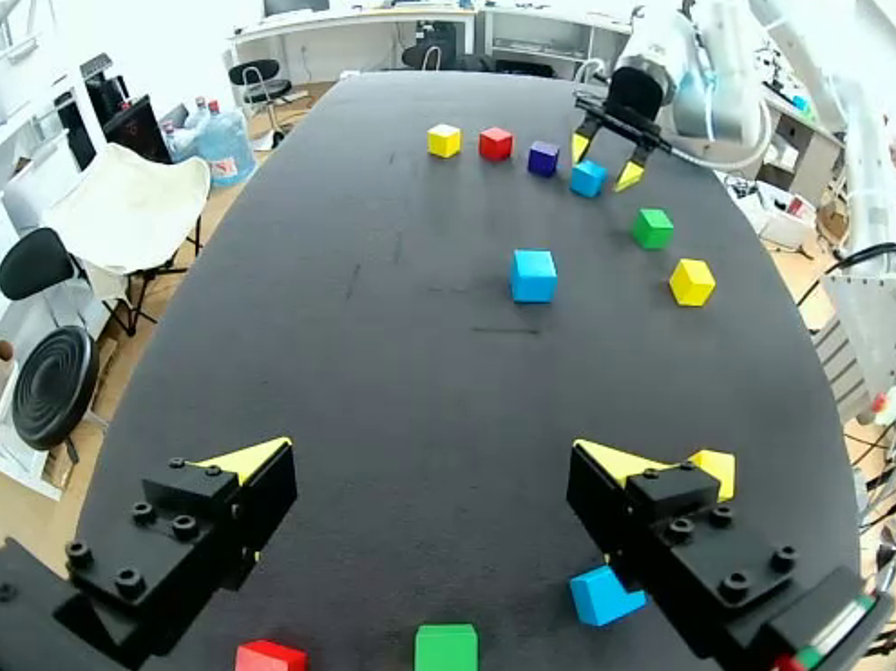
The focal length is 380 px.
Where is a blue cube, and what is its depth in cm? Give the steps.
Location: (531, 275)
Edges: (533, 250), (533, 302)
Apparent span = 302 - 250 = 52 px
Physical span: about 4.2 cm
Distance from the camera = focal length * physical span / apparent span = 380 * 4.2 / 52 = 30.7 cm
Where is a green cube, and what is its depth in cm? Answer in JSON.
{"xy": [652, 226], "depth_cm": 32.2}
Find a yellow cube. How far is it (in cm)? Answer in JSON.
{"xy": [692, 281], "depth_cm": 27.5}
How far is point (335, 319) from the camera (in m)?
0.29
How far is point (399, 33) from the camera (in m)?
2.50
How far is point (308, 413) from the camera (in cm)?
24.4
